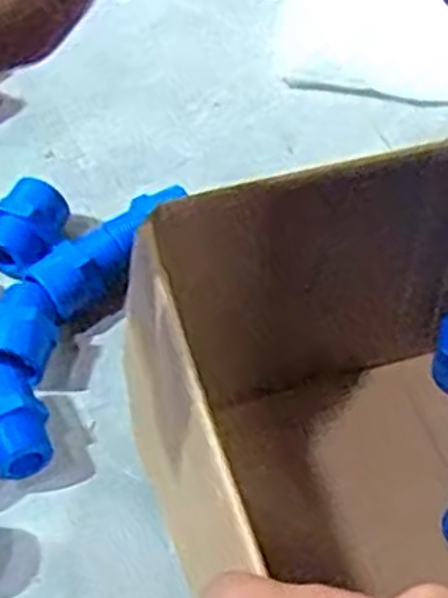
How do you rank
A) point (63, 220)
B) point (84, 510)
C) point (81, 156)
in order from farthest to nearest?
1. point (81, 156)
2. point (63, 220)
3. point (84, 510)

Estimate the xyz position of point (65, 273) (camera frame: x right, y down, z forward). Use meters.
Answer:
(-0.074, -0.011, 0.429)

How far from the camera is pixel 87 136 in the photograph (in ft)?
1.709

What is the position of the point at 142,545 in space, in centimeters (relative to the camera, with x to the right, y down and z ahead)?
(-3.5, 10.4, 37.0)

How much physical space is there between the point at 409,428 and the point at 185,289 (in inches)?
5.11

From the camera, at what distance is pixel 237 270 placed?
0.348 metres

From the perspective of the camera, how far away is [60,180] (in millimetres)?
509

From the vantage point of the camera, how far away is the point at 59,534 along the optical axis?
37.6cm

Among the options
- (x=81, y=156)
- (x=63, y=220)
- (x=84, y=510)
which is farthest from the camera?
(x=81, y=156)

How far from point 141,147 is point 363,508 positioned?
0.828ft

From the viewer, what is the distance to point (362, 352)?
0.412 m

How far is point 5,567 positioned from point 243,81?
334 millimetres

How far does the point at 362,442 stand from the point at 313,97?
0.799 feet

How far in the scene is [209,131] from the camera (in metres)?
0.540

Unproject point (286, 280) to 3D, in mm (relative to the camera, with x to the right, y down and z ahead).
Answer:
(25, -7, 362)

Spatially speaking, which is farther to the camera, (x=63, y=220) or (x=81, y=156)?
(x=81, y=156)

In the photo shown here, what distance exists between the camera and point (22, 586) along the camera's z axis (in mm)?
361

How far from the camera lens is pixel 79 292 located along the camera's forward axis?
1.405 feet

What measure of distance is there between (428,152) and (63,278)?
0.596 ft

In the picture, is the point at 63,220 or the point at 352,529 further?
the point at 63,220

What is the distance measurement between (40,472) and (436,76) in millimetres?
444

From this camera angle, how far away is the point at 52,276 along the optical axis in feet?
1.408
